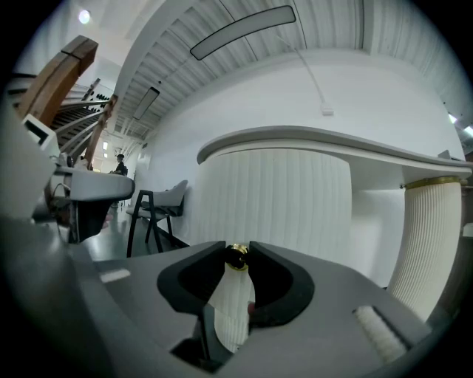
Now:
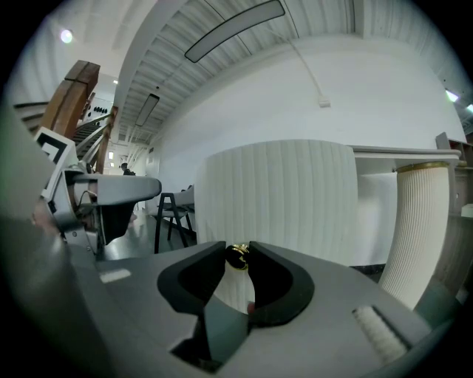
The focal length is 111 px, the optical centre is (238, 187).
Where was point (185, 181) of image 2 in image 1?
[174, 180]
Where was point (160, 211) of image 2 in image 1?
[136, 211]
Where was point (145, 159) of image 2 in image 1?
[138, 154]
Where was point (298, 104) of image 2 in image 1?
[299, 110]
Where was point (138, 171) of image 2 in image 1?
[129, 166]
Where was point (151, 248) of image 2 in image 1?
[125, 249]
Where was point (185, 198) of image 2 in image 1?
[165, 198]
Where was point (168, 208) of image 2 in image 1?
[147, 208]
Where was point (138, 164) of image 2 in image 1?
[131, 158]
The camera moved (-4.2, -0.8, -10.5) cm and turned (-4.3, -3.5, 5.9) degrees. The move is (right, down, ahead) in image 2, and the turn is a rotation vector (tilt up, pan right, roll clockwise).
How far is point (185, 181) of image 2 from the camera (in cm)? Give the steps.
Match in image 1: (174, 180)
Lens distortion: too large to triangulate
Depth by eye ≈ 147.1 cm
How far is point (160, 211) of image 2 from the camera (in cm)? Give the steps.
Match in image 1: (136, 211)
Lens distortion: too large to triangulate
Depth by eye ≈ 83.9 cm
